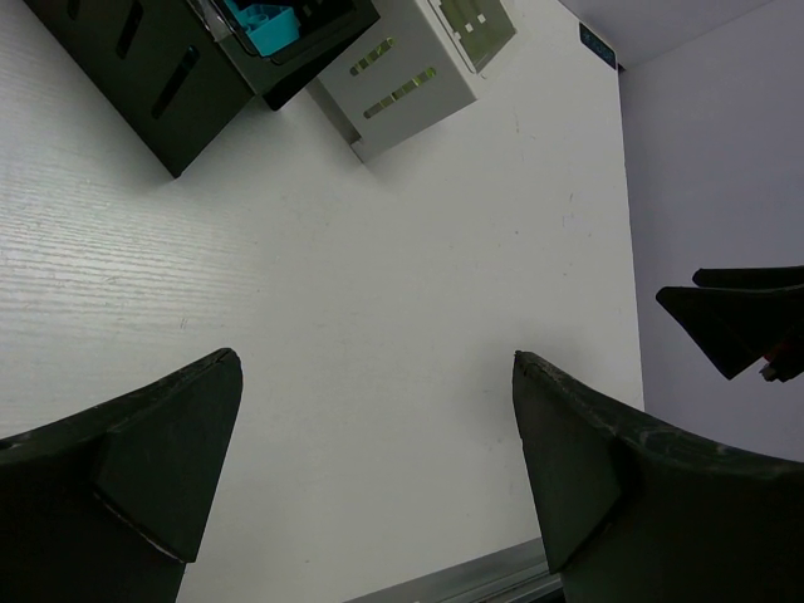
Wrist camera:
The sideways correction needed to align the end effector with the white container at pixel [402, 81] is 10 millimeters to the right.
The black container at pixel [138, 76] appears at a camera distance of 269 millimeters.
To bring the tool in line with the black container at pixel [138, 76], nudge it left.
The range from the camera to the white container at pixel [402, 81] is 349 millimeters.
